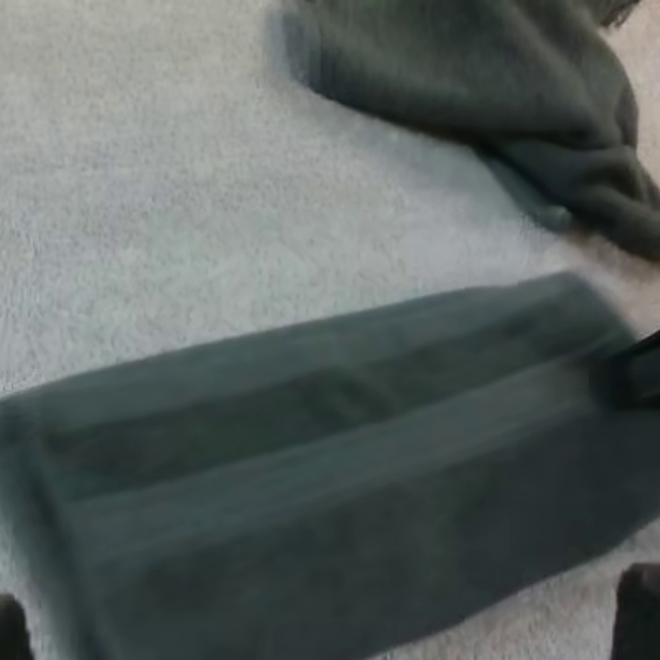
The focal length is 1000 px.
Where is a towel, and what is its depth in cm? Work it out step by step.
Pixel: (270, 508)
Edge pixels: (289, 328), (400, 643)
Size in pixels = √((400 - 289)² + (643 - 328)²) = 334 px
Physical size ≈ 13.8 cm
Distance = focal length · physical size / size in pixels = 1000 · 13.8 / 334 = 41.3 cm
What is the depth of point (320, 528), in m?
0.383
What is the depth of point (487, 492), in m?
0.424
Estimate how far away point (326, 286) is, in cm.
44.8
